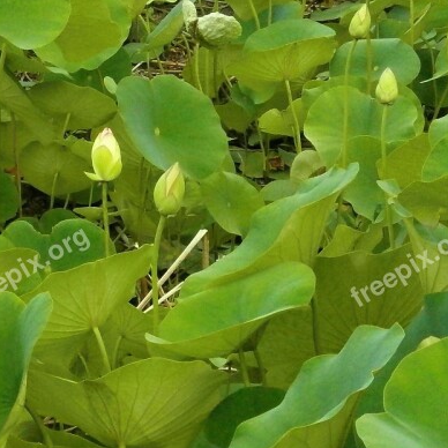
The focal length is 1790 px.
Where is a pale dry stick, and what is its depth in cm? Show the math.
Position in the image: (173, 267)
Edges: (140, 308), (204, 230)
Apparent span = sqrt((204 - 140)**2 + (308 - 230)**2) = 101 px
True span ~ 19.3 cm
Depth = focal length * true span / apparent span = 1790 * 19.3 / 101 = 342.0 cm
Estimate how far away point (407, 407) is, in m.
2.379
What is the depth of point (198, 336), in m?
2.713
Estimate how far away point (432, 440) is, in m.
2.367
